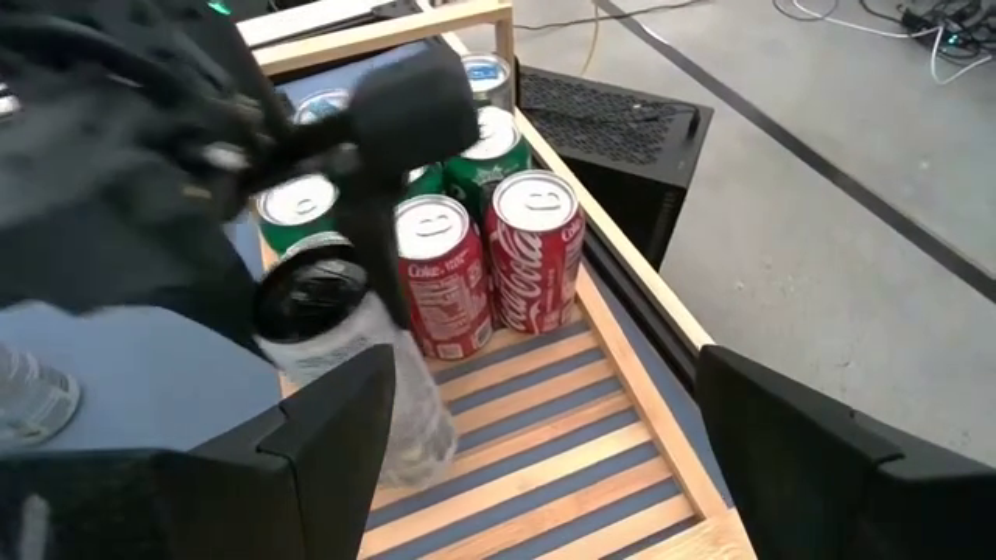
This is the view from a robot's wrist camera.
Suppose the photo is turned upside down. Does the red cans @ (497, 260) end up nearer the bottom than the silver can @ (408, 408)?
yes
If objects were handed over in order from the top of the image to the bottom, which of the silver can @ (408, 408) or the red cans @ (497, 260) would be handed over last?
the silver can
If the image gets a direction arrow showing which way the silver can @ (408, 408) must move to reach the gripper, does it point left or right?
right
